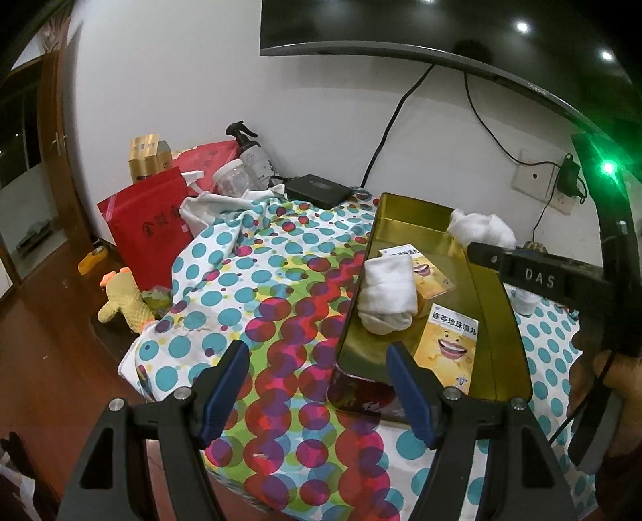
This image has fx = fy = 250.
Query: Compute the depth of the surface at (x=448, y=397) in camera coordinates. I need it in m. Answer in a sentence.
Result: Seen from the camera, the surface at (x=448, y=397) lies at a depth of 0.067 meters.
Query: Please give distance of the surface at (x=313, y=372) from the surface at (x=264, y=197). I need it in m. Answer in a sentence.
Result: A string stretched from the surface at (x=313, y=372) to the surface at (x=264, y=197) would measure 0.346 meters.
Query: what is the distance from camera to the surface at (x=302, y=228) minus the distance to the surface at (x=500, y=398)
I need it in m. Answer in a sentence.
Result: The camera's distance to the surface at (x=302, y=228) is greater than its distance to the surface at (x=500, y=398) by 0.232 meters.
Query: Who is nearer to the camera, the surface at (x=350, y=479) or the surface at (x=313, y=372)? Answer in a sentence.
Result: In this photo, of the surface at (x=350, y=479) and the surface at (x=313, y=372), the one closer to the camera is the surface at (x=350, y=479).
